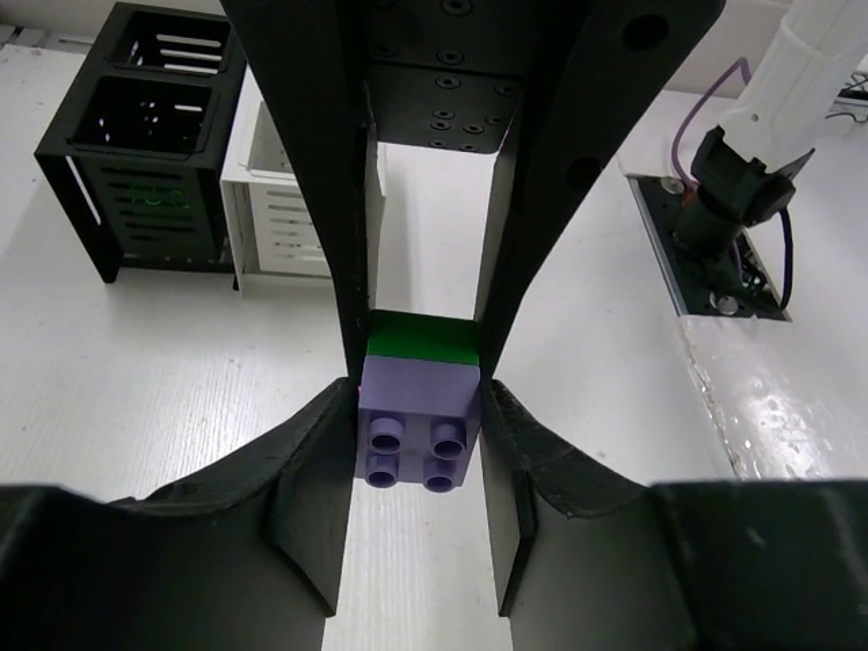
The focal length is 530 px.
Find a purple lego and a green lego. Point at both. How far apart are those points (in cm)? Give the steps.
Purple lego: pixel (417, 403), depth ≈ 13.3 cm
Green lego: pixel (404, 335), depth ≈ 15.1 cm
Gap in the image plane ≈ 1.7 cm
Depth gap = 15.1 - 13.3 = 1.8 cm
Distance = √(gap in the image plane² + depth gap²) = √(1.7² + 1.8²) = 2.5 cm
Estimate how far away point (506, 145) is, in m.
0.146
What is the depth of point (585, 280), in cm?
52.9
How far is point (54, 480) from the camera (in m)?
0.343
